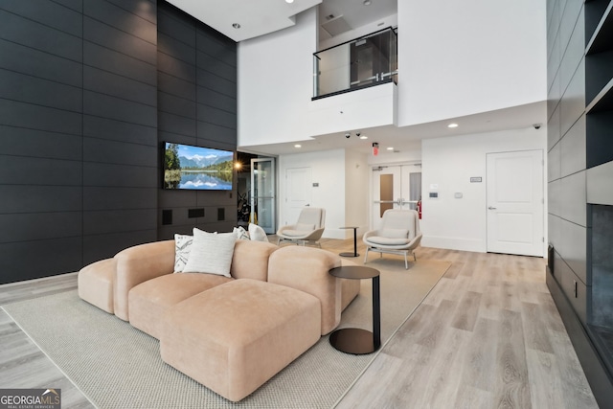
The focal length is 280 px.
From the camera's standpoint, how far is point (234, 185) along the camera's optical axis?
7203mm

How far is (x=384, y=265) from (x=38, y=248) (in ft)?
16.7

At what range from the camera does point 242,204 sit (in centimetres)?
1184

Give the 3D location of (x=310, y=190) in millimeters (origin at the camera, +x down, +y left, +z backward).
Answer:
(-410, -123, -8086)

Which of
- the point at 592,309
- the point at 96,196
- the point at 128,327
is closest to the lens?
the point at 592,309

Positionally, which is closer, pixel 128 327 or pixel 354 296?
pixel 128 327

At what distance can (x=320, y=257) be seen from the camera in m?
2.35

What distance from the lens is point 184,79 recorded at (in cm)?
605

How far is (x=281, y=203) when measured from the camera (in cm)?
863

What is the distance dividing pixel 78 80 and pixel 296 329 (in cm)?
502

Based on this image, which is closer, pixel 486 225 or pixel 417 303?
pixel 417 303

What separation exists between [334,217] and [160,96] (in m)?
4.87

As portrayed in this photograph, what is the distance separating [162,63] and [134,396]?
5934 millimetres

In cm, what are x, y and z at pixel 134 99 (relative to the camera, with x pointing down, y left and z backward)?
(-188, 307, -505)

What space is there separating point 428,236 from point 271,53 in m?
5.65

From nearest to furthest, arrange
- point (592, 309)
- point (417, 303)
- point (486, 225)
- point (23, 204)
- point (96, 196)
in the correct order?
1. point (592, 309)
2. point (417, 303)
3. point (23, 204)
4. point (96, 196)
5. point (486, 225)

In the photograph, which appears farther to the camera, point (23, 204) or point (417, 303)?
point (23, 204)

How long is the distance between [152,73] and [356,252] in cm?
520

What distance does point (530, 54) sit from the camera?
13.4ft

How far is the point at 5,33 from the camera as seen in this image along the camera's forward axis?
12.2ft

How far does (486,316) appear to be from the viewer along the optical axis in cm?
274

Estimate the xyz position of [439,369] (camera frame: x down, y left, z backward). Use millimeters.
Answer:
(1105, -890, -1899)

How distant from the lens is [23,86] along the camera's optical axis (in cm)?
384
